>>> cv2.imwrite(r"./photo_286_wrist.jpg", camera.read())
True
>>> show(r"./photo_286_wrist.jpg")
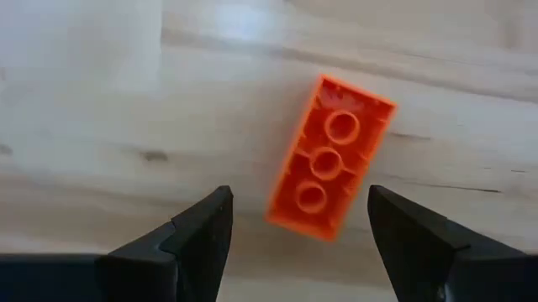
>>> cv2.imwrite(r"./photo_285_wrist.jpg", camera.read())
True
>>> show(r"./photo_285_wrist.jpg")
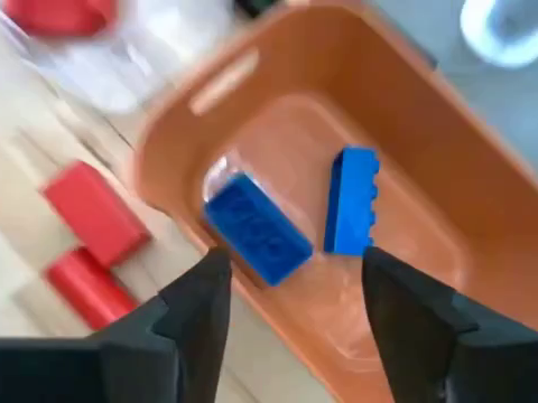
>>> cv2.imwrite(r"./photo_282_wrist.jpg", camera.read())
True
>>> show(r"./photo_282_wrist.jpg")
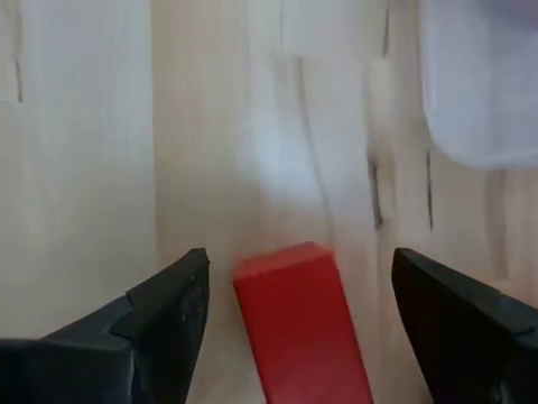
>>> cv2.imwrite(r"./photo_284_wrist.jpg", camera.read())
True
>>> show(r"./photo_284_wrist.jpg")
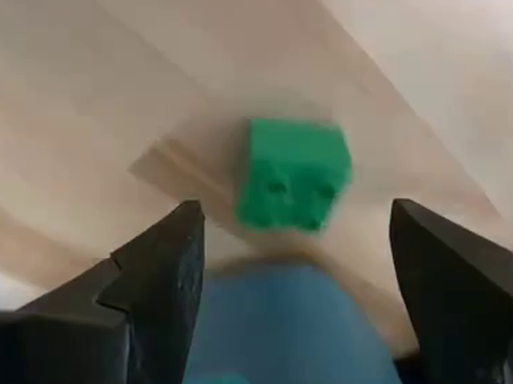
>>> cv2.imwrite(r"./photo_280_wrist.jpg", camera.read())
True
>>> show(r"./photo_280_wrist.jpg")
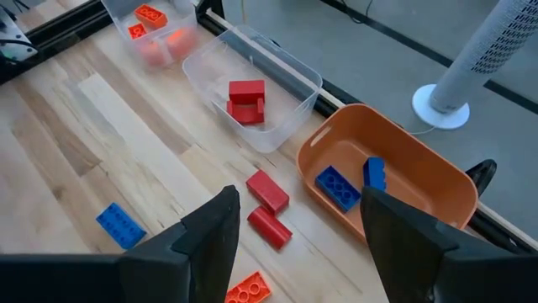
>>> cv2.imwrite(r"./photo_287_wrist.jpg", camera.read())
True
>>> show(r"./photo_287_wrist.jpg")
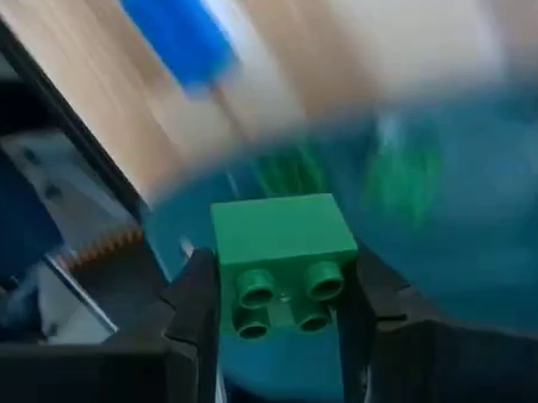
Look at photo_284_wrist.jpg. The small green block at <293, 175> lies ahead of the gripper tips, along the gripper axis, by 24 mm.
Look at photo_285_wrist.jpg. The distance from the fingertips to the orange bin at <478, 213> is 162 mm.
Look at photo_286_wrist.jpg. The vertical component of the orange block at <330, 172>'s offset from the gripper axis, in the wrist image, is 9 mm up.
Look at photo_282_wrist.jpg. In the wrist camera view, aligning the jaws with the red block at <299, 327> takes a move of 1 mm to the left and 12 mm down.
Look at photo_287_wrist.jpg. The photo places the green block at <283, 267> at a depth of 87 mm.
